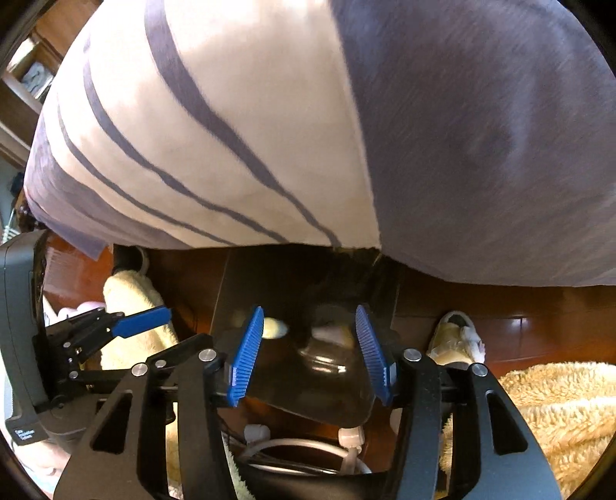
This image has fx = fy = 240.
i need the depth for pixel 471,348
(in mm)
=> 278
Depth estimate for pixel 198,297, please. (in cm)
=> 52.6
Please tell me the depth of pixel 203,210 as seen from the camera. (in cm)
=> 14.3
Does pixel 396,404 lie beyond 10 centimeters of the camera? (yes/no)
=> No.
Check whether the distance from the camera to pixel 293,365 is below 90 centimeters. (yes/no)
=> Yes.
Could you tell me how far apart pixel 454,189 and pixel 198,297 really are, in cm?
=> 57.3
